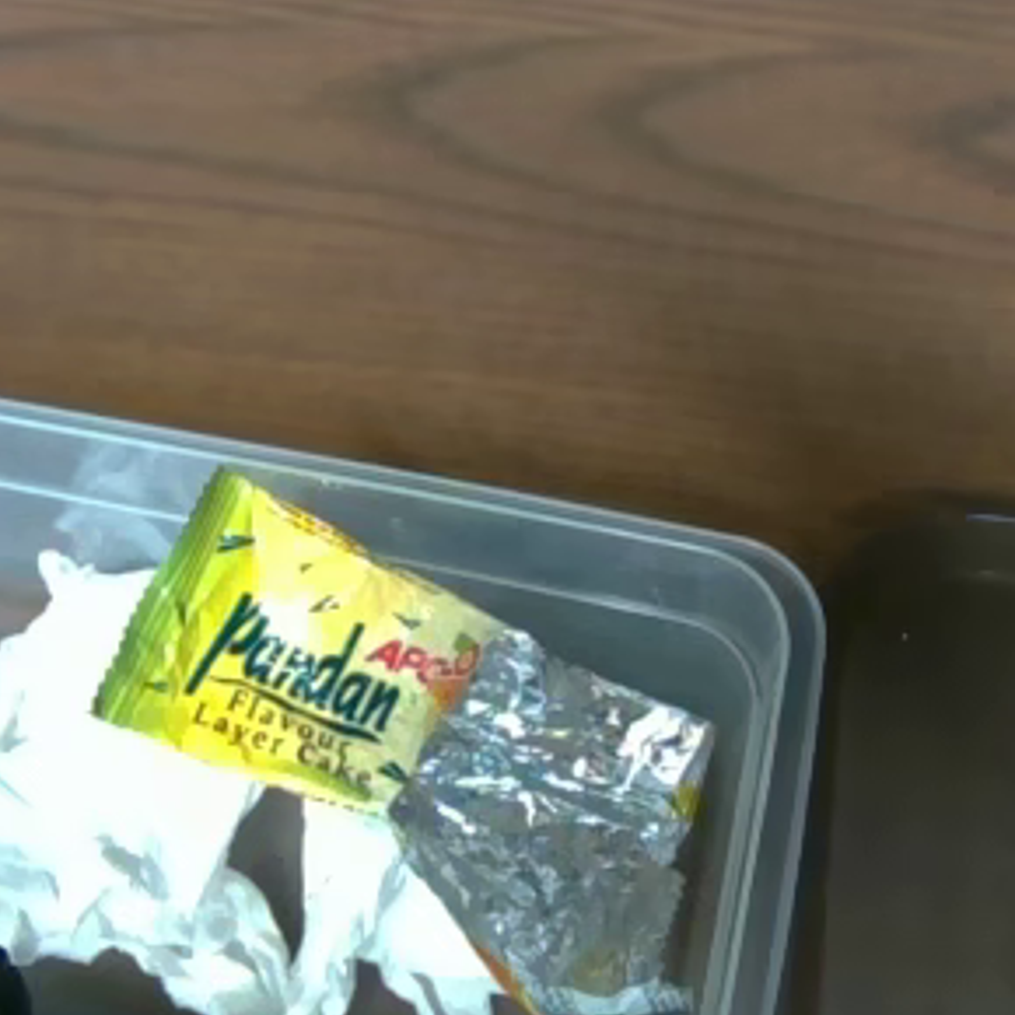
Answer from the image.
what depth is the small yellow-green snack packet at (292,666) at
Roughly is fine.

24 cm or so.

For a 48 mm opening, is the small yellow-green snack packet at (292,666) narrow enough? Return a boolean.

false

